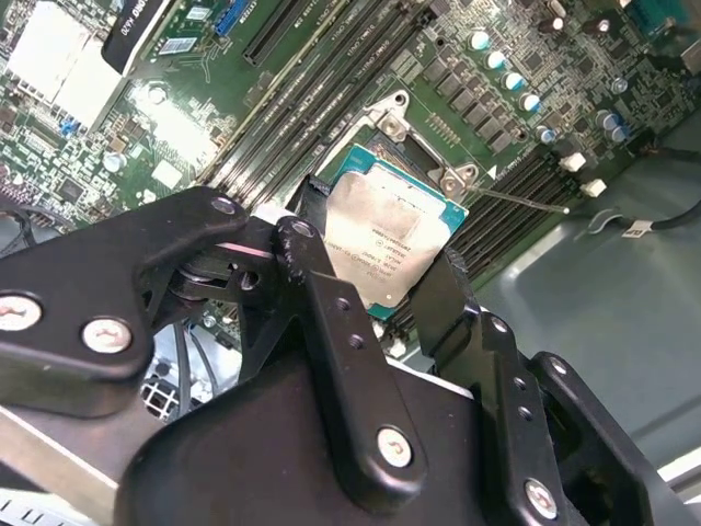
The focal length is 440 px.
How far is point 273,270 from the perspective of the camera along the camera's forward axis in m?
0.111

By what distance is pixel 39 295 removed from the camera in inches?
2.52

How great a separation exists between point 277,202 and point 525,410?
0.189 metres

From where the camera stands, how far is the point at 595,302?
0.209 metres

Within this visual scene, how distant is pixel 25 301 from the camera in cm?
6.2

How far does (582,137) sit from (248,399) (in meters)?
0.238

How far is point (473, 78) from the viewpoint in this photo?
22.0 cm

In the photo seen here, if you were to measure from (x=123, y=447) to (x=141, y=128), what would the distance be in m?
0.212

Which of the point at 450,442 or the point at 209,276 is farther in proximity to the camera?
the point at 209,276

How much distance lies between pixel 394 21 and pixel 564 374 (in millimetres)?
176

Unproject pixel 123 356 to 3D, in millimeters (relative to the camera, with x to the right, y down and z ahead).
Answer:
(-33, 14, 62)

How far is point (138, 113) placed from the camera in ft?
0.748

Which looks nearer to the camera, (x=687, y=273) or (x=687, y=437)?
(x=687, y=437)

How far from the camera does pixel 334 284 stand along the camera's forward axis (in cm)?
9.4

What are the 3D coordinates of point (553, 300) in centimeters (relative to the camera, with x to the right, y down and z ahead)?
(11.0, 2.2, 23.2)

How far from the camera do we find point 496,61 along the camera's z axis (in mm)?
210

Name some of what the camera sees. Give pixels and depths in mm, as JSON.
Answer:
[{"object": "cpu", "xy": [383, 247], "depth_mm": 148}]

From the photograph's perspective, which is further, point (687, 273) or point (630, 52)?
point (630, 52)
